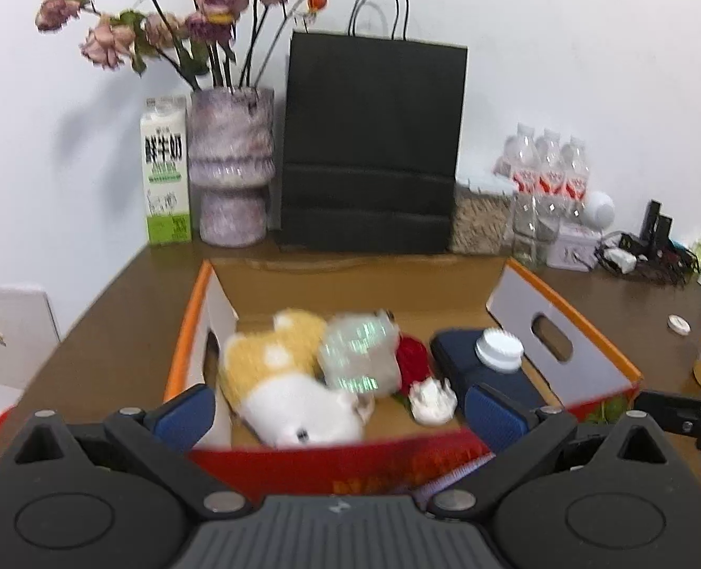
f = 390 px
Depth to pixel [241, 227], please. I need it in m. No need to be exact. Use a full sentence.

The range from the camera to pixel [241, 227] is 0.58 m.

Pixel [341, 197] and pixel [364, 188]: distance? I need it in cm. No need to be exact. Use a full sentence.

distance from pixel [341, 197] to pixel [364, 188] is roughly 4 cm

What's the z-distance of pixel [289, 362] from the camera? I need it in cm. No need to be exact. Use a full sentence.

The camera sees pixel [289, 362] at a depth of 26 cm.

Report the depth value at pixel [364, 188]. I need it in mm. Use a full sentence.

In this image, the depth of pixel [364, 188] is roughly 560 mm.

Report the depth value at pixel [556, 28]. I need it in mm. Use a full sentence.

Seen from the camera, pixel [556, 28] lies at a depth of 543 mm.

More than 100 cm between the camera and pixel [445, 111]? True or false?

False.

